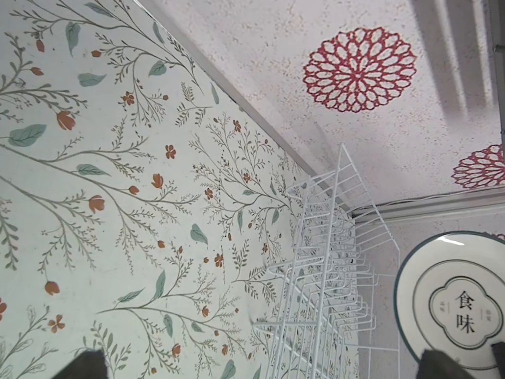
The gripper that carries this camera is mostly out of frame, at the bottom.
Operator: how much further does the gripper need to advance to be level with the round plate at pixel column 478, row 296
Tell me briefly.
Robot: Around 24.4 cm to go.
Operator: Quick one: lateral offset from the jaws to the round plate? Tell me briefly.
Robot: That's 27.5 cm right.
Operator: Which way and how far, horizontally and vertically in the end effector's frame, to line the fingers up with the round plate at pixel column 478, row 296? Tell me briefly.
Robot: You'd move 27.5 cm right and 22.0 cm down.
